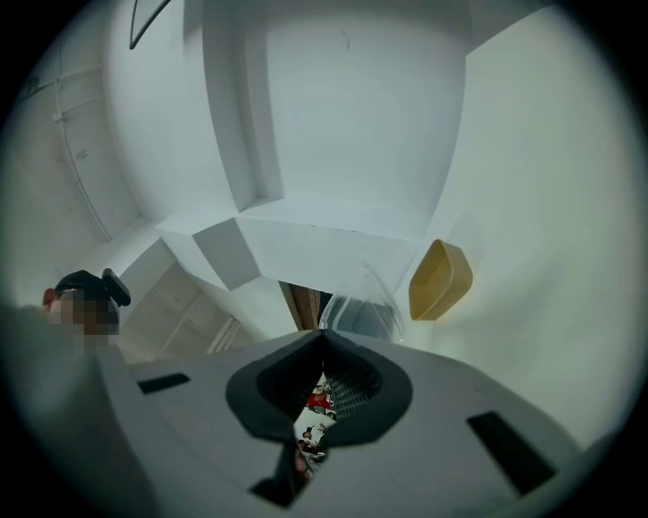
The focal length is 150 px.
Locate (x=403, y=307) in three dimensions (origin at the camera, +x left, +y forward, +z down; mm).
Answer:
(-271, 472, 172)

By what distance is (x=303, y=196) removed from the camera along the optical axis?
64.1 cm

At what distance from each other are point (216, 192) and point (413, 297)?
818mm

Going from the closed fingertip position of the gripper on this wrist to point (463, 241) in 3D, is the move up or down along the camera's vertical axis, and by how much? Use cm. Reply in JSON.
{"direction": "up", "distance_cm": 8.1}

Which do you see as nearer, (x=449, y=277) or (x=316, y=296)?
(x=449, y=277)

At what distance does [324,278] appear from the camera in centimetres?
69.1

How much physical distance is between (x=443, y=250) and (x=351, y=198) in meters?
0.41

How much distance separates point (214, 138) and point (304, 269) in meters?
0.64

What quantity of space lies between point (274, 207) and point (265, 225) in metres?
0.10

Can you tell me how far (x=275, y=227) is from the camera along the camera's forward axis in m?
0.56

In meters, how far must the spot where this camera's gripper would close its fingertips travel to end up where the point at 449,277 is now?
0.28

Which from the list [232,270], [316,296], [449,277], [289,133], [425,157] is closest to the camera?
[449,277]

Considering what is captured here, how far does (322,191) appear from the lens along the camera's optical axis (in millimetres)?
600

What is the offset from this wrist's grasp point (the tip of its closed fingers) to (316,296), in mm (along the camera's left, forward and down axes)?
(53, 1104, 275)

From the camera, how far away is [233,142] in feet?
1.54

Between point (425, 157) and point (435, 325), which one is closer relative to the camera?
point (435, 325)

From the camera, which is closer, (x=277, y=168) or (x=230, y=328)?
(x=277, y=168)

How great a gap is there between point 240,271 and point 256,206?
0.36m

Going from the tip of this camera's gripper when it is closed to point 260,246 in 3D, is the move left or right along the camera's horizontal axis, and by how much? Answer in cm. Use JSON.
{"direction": "left", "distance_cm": 28.2}

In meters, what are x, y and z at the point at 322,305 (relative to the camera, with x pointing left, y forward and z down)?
(0.009, 1.019, 0.333)

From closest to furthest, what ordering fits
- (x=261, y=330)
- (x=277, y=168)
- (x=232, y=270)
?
(x=277, y=168)
(x=232, y=270)
(x=261, y=330)

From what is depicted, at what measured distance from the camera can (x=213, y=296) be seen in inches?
74.91

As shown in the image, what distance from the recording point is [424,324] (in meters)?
0.30

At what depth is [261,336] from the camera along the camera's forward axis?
255.4 cm

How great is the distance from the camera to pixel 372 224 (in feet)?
1.62

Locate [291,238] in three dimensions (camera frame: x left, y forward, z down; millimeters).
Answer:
(126, 577, -71)

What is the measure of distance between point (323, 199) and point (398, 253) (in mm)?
369
